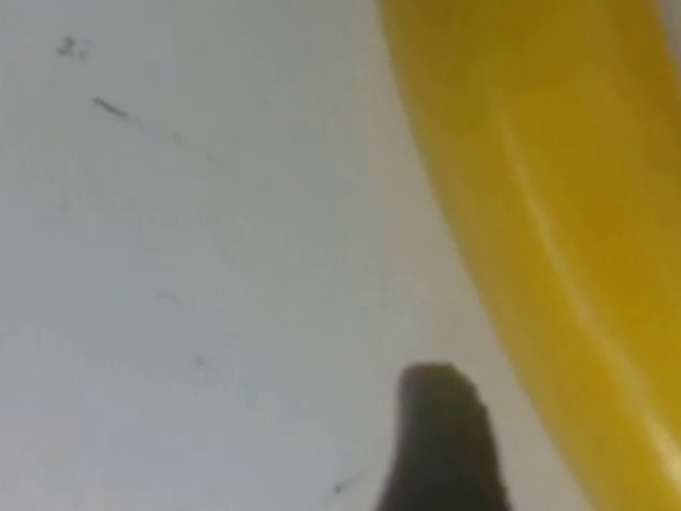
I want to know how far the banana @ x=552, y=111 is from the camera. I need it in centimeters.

That's 19.4 cm.

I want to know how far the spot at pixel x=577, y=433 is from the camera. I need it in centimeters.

That's 20.0 cm.

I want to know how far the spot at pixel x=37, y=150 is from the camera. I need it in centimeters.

That's 21.7 cm.

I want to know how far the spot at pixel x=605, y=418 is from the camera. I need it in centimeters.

That's 19.6 cm.

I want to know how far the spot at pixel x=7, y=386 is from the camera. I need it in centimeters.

That's 21.6 cm.

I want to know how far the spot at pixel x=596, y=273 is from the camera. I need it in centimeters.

That's 19.3 cm.

